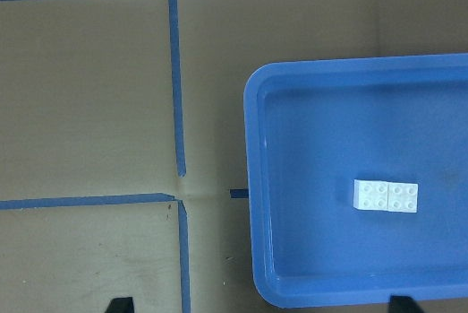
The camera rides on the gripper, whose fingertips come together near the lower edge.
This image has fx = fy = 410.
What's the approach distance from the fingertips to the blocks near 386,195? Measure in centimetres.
To be level with the blocks near 386,195, the gripper must still advance 29.9 centimetres.
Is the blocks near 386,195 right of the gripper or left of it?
To grasp the blocks near 386,195, the jaws have to slide right.
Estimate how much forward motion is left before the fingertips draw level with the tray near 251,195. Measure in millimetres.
Only counting the approach direction, the tray near 251,195 is forward of the fingertip plane by 287 millimetres.
